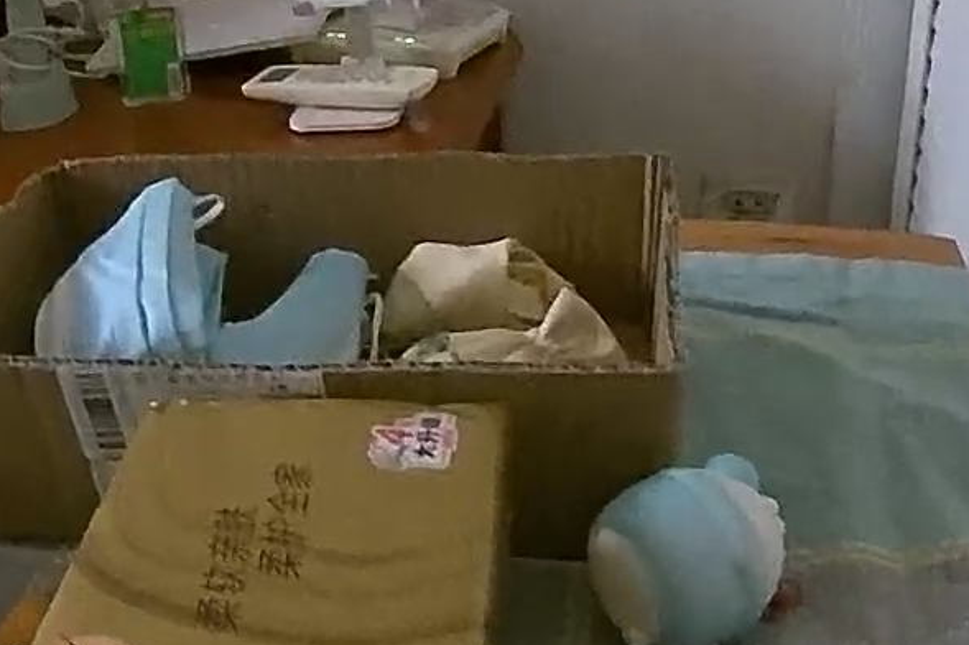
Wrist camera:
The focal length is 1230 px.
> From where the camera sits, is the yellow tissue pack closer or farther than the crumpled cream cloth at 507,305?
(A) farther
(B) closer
B
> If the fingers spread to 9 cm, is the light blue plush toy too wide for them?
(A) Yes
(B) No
B
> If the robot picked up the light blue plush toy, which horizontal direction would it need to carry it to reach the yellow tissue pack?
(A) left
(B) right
A
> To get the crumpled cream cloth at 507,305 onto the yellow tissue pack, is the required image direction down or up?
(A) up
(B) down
B
